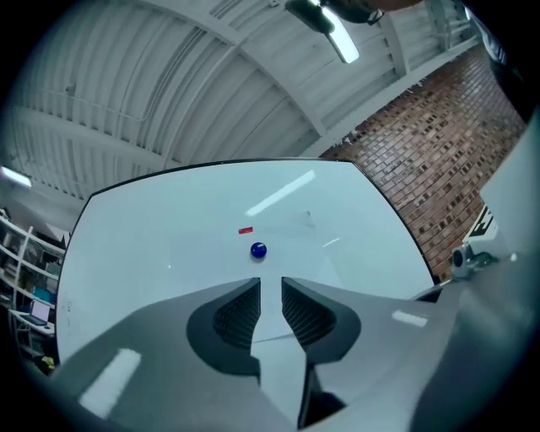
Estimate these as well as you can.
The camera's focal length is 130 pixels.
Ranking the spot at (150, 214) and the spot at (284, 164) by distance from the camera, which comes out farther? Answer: spot at (284, 164)
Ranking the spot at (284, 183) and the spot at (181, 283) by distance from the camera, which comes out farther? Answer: spot at (284, 183)
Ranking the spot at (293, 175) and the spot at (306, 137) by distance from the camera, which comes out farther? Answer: spot at (306, 137)
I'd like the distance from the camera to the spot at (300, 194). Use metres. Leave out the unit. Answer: 0.322
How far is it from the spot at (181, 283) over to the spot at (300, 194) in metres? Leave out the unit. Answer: 0.321
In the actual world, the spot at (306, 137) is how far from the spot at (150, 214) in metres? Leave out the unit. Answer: 1.840
